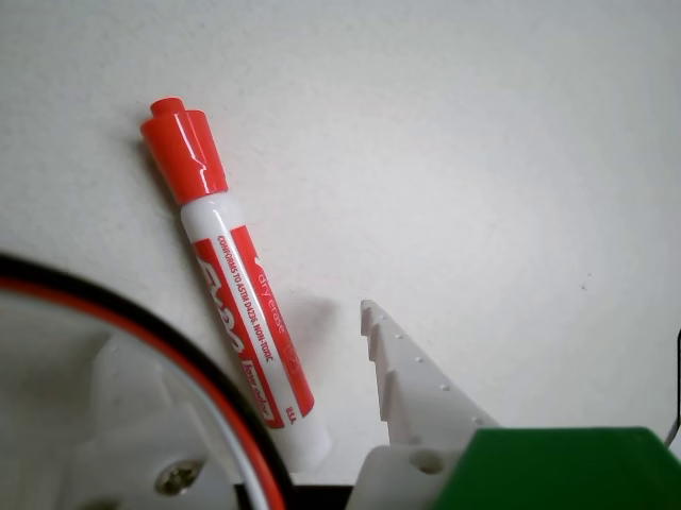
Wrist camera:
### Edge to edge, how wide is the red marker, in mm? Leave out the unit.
20

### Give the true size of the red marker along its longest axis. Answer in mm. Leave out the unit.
150

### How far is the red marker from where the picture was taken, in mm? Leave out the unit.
131

